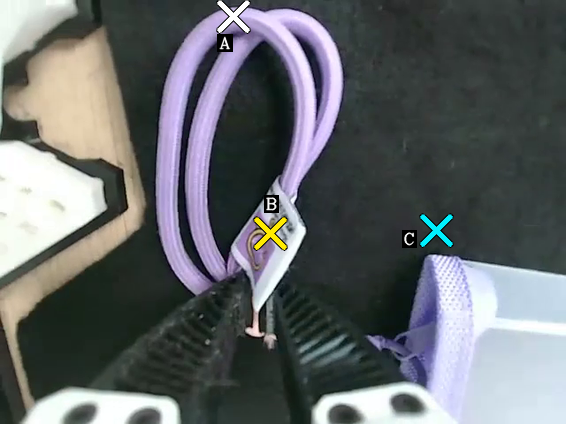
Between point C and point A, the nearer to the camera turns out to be point A.
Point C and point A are 9cm apart.
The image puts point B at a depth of 11cm.
